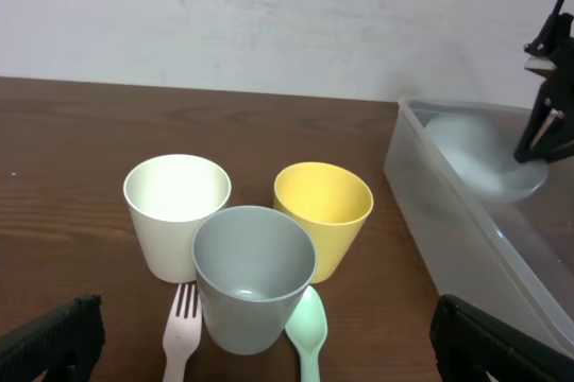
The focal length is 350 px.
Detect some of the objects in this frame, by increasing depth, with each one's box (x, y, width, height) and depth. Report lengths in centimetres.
pink fork: [163, 283, 39, 99], 24.3 cm
green spoon: [285, 285, 42, 97], 25.5 cm
gray cup: [192, 206, 125, 149], 26.4 cm
white cup: [123, 154, 109, 129], 28.9 cm
yellow cup: [274, 162, 100, 121], 30.3 cm

